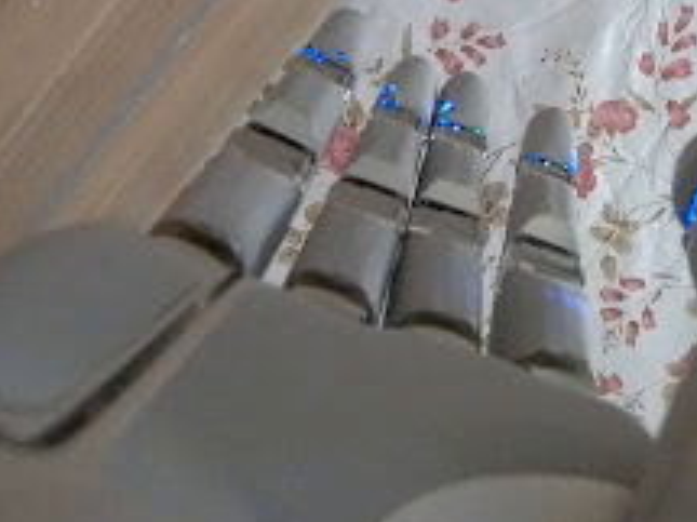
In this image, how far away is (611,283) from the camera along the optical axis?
0.650 m

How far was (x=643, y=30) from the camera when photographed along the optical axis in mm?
575

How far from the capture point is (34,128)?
0.377m

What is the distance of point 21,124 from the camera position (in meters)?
0.362

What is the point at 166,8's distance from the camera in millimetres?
392

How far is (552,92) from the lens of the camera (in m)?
0.607

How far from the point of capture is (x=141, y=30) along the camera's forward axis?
387mm
